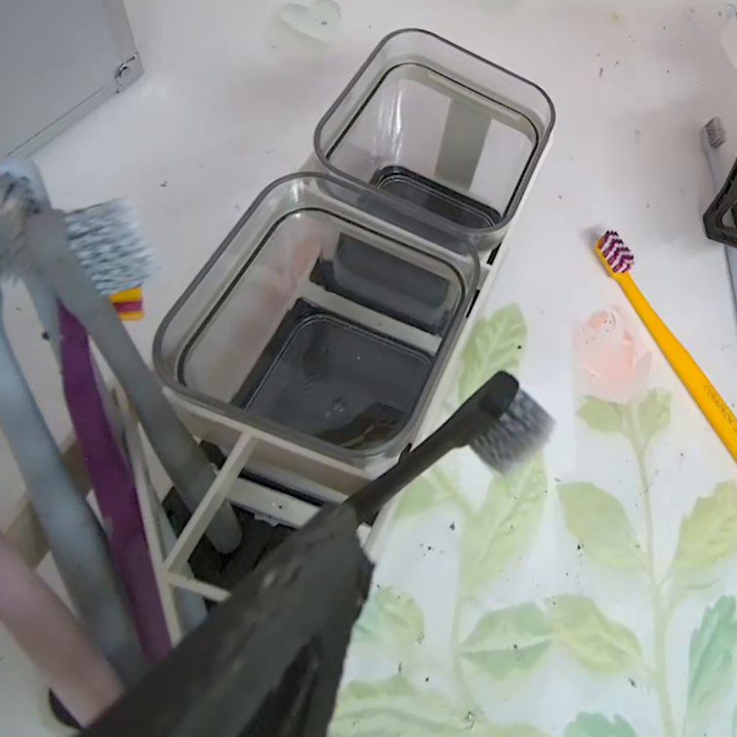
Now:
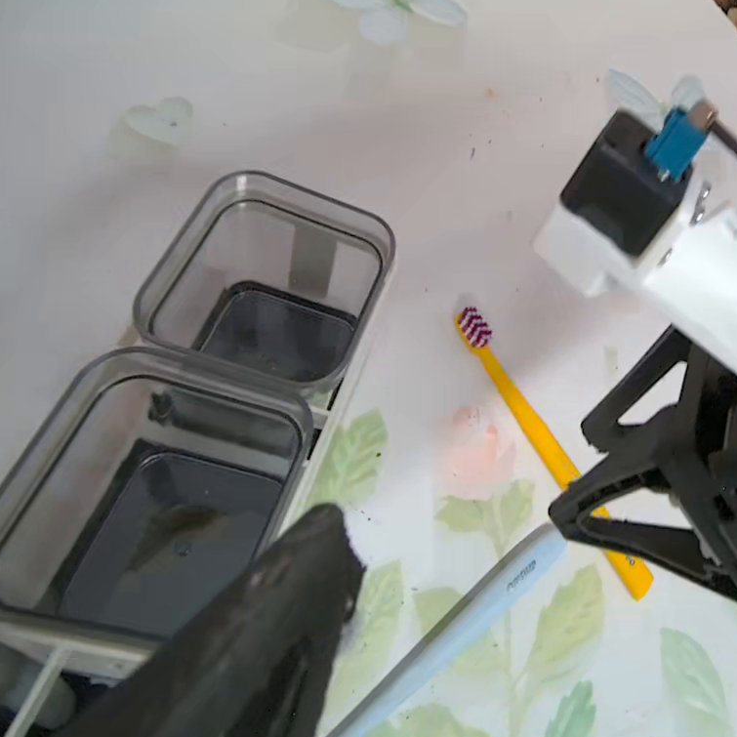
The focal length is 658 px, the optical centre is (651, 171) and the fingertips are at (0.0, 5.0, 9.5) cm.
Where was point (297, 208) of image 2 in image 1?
[456, 74]
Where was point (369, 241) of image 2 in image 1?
[524, 114]
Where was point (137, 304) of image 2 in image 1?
[316, 136]
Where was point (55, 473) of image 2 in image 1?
[242, 287]
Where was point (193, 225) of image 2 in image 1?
[365, 74]
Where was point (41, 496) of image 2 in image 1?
[230, 305]
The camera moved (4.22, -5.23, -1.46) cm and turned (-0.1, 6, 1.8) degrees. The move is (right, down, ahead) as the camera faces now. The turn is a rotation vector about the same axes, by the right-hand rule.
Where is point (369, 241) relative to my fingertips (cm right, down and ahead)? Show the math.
Same point in image 1: (524, 114)
Lens distortion: small
Corrected for the turn = (524, 114) rotated by (0.1, -6, -1.8) degrees = (449, 117)
Parallax in y = 117 - 241 = -124 px
Pixels from centre = 117 - 171 = -54 px
Depth = (focal length · move down - pixels from centre · move ahead) / parallax = (658 · (-5.23) - (-54) · (-1.46)) / (-124) = (-3441.34 - 78.84) / (-124) = -3520.18 / (-124) = 28.4 cm
Right of the camera ≈ -12.2 cm
Down from the camera ≈ 2.8 cm
Offset = (right, down, depth) - fingertips = (-12.2, 2.8, 28.4) - (0.0, 5.0, 9.5) = (-12.2, -2.2, 18.9) cm
Between the fingers? no
